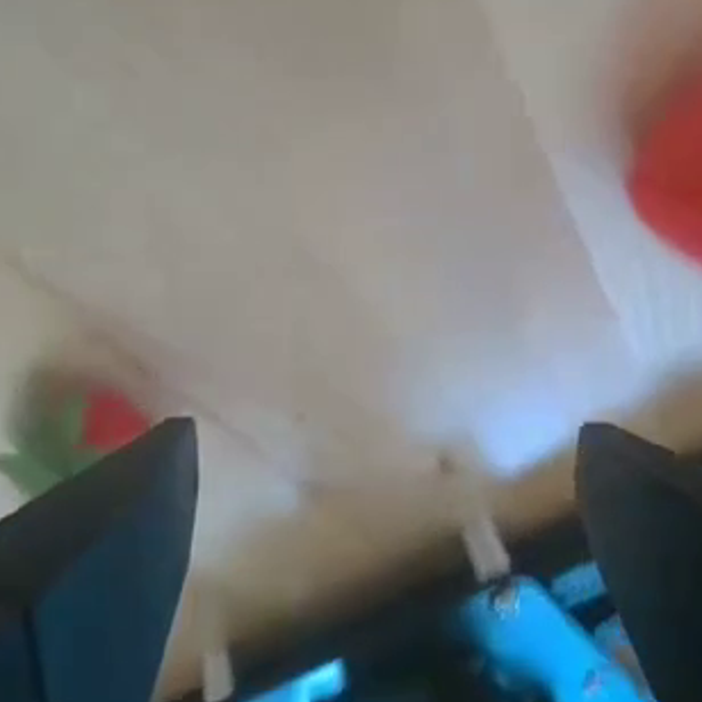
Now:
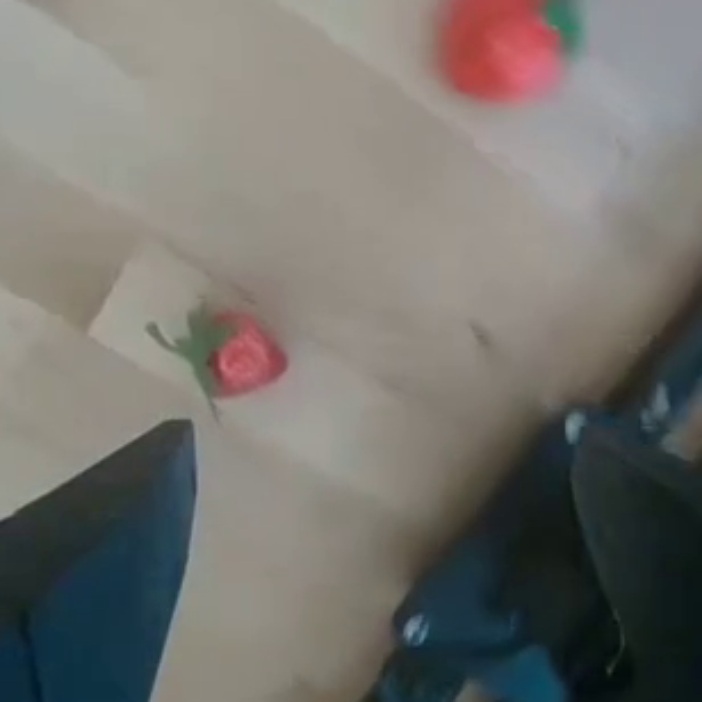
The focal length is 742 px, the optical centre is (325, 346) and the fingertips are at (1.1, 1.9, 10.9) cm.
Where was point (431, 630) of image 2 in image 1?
out of view
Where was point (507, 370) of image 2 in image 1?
[450, 497]
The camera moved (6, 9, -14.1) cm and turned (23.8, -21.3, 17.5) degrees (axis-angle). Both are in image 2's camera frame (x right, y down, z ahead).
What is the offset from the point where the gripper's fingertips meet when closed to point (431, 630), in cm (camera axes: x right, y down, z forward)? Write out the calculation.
Match in image 1: out of view, so can't triangulate
Depth by eye ≈ 30.3 cm
Right of the camera = (x - centre x) * depth / focal length = (431 - 325) * 30.3 / 742 = 4.3 cm
Down from the camera = (y - centre y) * depth / focal length = (630 - 346) * 30.3 / 742 = 11.6 cm
Offset = (right, down, depth) - fingertips = (4.3, 11.6, 30.3) - (1.1, 1.9, 10.9) = (3.2, 9.7, 19.4) cm
Would closing now pinch that exact spot? no
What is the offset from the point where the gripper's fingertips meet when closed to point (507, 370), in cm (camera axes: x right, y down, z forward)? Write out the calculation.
Match in image 1: (450, 497)
Lens distortion: small
With the camera's turn undone = (450, 497) rotated by (-23.8, 21.3, -17.5) degrees = (952, 815)
Parallax in x = 952 - 507 = 445 px
Pixels from centre = 952 - 325 = 627 px
Depth = (focal length * move right - pixels from centre * move ahead) / parallax = (742 * 6 - 627 * (-14.1)) / 445 = (4452 - (-8840.7)) / 445 = 13292.7 / 445 = 29.9 cm
Right of the camera = (x - centre x) * depth / focal length = (507 - 325) * 29.9 / 742 = 7.3 cm
Down from the camera = (y - centre y) * depth / focal length = (370 - 346) * 29.9 / 742 = 1.0 cm
Offset = (right, down, depth) - fingertips = (7.3, 1.0, 29.9) - (1.1, 1.9, 10.9) = (6.2, -0.9, 19.0) cm
Would closing now pinch that exact spot? no
